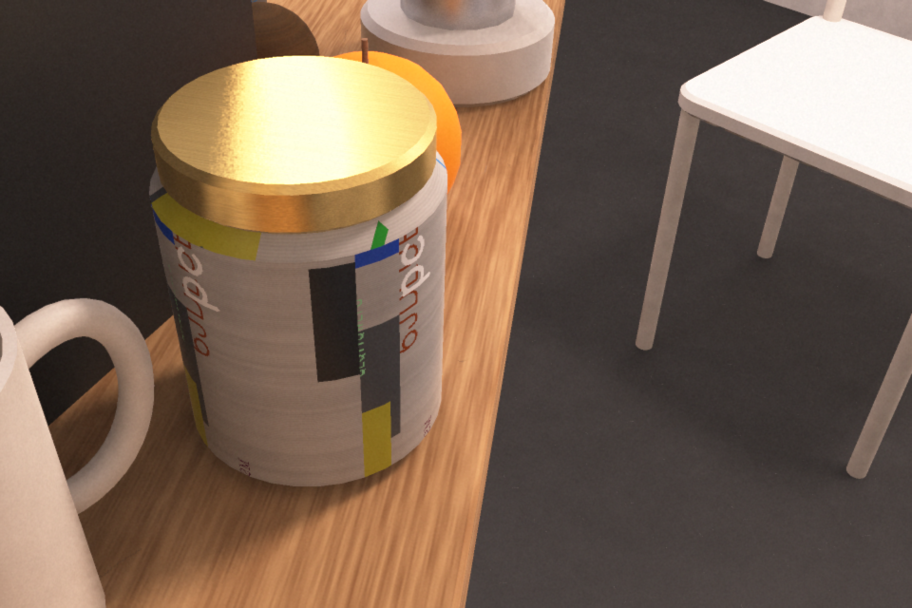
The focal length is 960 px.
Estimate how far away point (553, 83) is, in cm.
234.8
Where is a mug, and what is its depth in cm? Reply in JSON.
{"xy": [32, 466], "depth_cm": 21.5}
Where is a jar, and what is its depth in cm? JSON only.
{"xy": [304, 263], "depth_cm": 24.5}
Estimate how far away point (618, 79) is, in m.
2.375
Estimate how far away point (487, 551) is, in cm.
126.2
